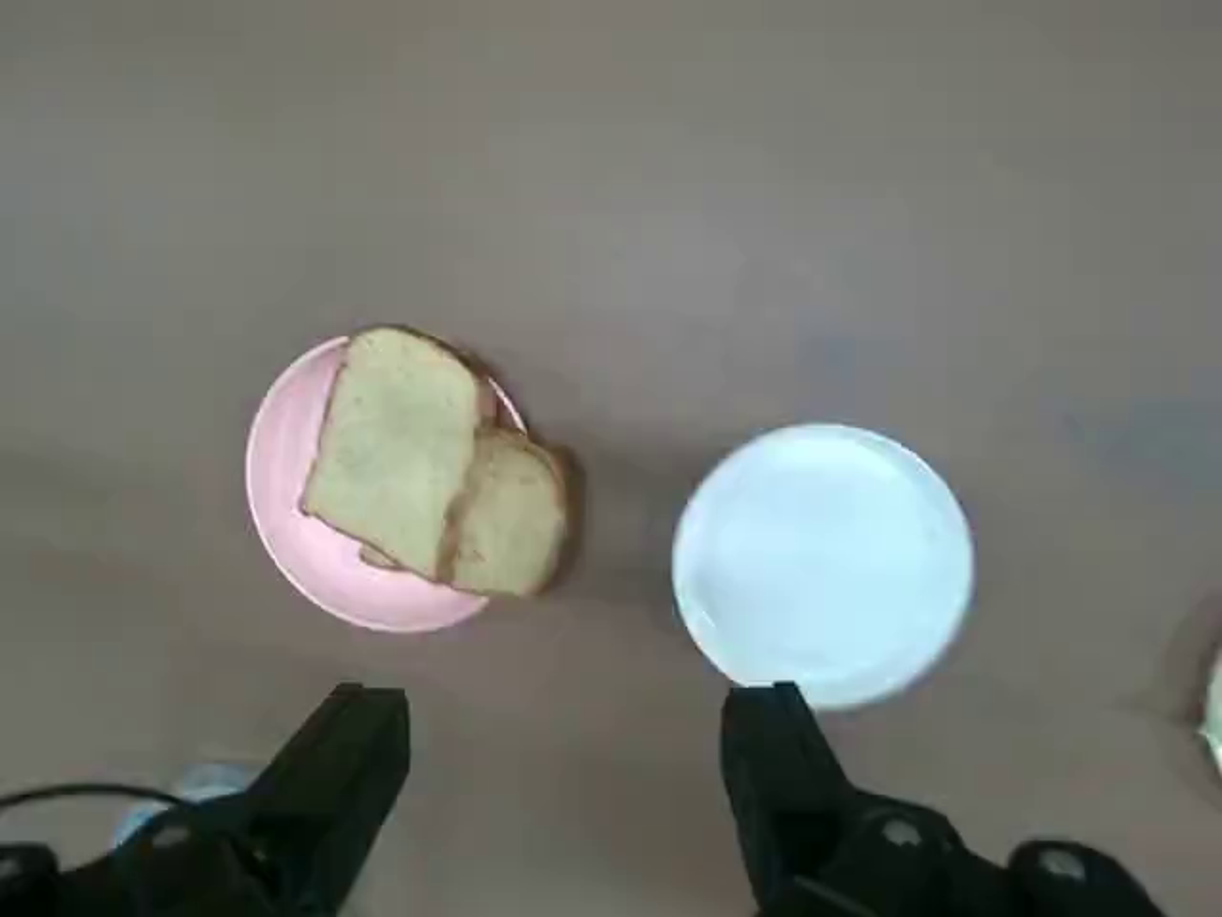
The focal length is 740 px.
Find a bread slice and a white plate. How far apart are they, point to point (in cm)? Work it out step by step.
Bread slice: pixel (409, 409), depth ~ 45.8 cm
White plate: pixel (825, 543), depth ~ 47.7 cm
Difference in the image plane ~ 27.7 cm
Depth difference = 47.7 - 45.8 = 1.9 cm
Distance = sqrt(difference in the image plane**2 + depth difference**2) = sqrt(27.7**2 + 1.9**2) = 27.8 cm
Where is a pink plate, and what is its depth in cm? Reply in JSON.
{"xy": [316, 558], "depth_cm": 50.3}
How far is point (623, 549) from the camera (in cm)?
49.8
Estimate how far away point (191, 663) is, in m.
0.547
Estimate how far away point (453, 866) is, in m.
0.548
